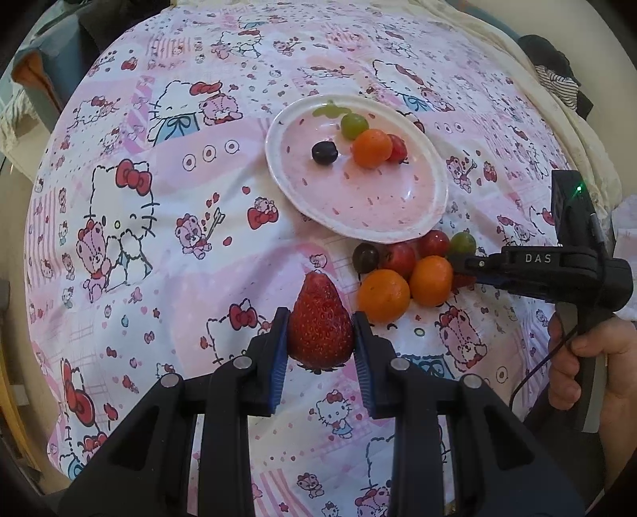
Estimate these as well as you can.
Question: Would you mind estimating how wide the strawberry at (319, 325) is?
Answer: 2.7 cm

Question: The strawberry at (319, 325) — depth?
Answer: 9.7 cm

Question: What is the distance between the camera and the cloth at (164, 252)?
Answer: 17.8 cm

